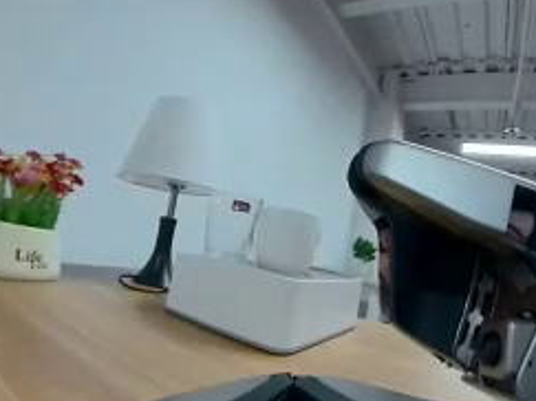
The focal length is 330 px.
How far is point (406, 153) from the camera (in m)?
0.157
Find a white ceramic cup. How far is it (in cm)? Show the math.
Location: (285, 234)
Edge pixels: (256, 241), (318, 241)
Apparent span = 318 - 256 = 62 px
True span ≈ 7.4 cm
Depth = focal length · true span / apparent span = 330 · 7.4 / 62 = 39.4 cm
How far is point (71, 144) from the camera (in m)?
0.967
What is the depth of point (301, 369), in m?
0.307
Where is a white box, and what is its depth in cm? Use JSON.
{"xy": [265, 309], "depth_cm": 35.2}
